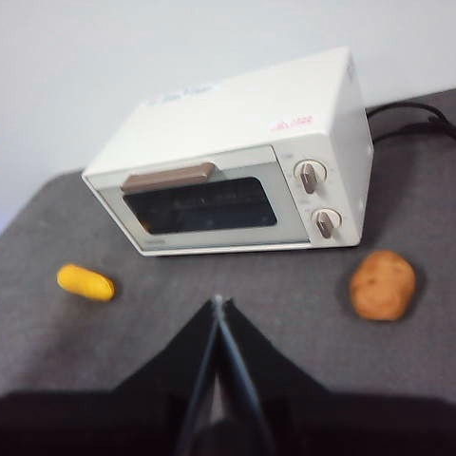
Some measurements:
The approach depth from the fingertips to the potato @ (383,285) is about 29.5cm.
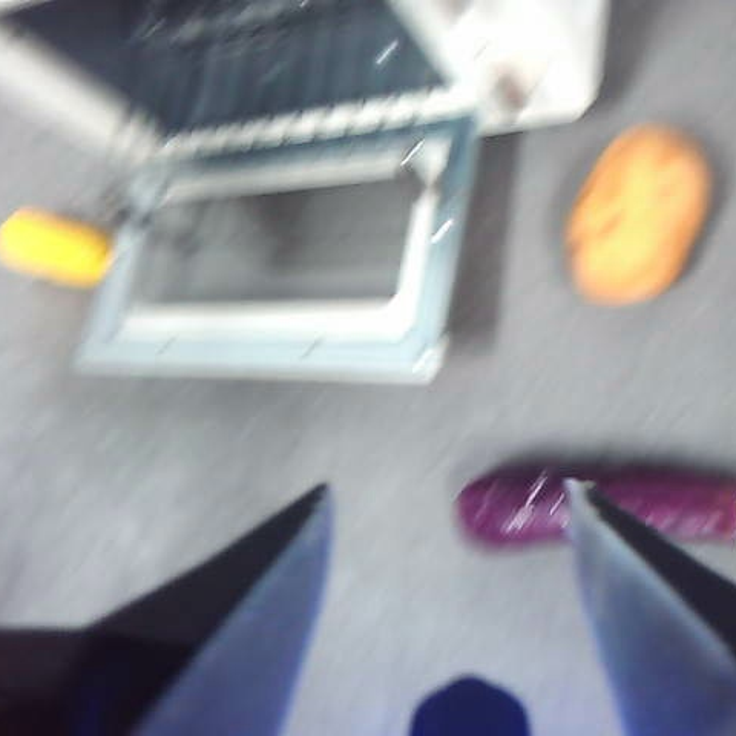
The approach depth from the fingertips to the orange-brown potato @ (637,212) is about 23.4cm.
